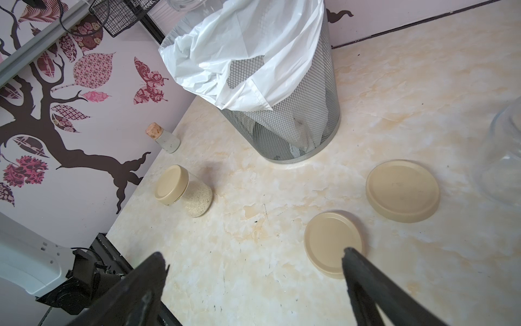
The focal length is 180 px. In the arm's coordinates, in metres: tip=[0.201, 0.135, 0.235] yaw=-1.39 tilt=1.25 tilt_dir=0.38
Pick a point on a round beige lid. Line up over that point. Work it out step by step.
Round beige lid: pixel (172, 182)
Where the gripper would land: (339, 305)
Gap right in the picture ≈ -0.262 m
Gap up in the picture ≈ 0.194 m
Picture right, in the arm's axes = (cos(yaw), sin(yaw)) = (cos(-1.39), sin(-1.39)) = (0.180, -0.984)
Picture up, in the arm's axes = (-sin(yaw), cos(yaw)) = (0.984, 0.180)
Move = gap right · picture right + gap up · picture up = -0.262 · (0.180, -0.984) + 0.194 · (0.984, 0.180) = (0.144, 0.293) m
Target = tip + move = (0.201, 0.135) + (0.144, 0.293) = (0.345, 0.428) m
Distance to move = √(0.144² + 0.293²) = 0.326 m
Lined up to begin with (within 0.02 m)? 0.326 ≥ 0.02, so no
